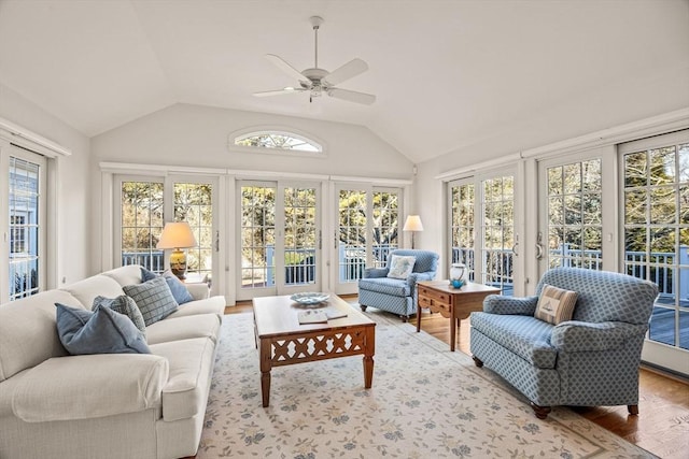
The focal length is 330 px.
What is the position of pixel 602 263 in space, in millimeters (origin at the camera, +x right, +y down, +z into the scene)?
(2516, 336, 3264)

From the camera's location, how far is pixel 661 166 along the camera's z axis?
9.36 ft

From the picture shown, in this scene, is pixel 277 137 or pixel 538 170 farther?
pixel 277 137

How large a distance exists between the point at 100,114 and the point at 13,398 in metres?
3.70

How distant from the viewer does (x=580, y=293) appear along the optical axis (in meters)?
2.48

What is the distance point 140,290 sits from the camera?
2.73 m

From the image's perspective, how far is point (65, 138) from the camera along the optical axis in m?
3.82

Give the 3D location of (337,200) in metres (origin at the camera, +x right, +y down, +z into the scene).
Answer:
(-0.12, -0.49, 5.68)

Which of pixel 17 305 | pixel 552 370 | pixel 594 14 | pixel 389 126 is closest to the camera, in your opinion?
pixel 17 305

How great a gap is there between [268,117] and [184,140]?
50.7 inches

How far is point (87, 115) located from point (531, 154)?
5200 mm

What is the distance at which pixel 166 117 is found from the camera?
15.6ft

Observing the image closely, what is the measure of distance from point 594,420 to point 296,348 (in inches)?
77.3

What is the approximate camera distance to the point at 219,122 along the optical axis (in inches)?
198

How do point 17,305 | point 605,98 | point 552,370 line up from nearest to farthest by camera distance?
point 17,305, point 552,370, point 605,98

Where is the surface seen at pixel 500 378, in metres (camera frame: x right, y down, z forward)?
(1.23, 1.19, 2.65)

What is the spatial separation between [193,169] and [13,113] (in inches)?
79.9

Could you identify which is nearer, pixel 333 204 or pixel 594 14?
pixel 594 14

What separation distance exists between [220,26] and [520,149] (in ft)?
11.6

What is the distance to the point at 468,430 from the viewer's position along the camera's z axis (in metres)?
2.00

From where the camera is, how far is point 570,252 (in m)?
3.61

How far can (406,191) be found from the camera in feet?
20.1

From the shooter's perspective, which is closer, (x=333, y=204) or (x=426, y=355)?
(x=426, y=355)
